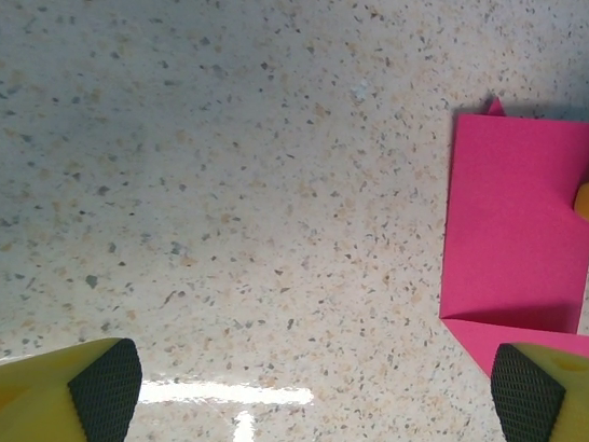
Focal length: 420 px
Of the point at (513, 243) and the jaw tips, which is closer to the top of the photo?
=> the point at (513, 243)
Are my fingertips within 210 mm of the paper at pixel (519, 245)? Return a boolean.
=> true
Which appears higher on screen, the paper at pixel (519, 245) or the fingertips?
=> the paper at pixel (519, 245)
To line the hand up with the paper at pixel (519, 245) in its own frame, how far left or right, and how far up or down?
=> right by 103 mm; down by 41 mm
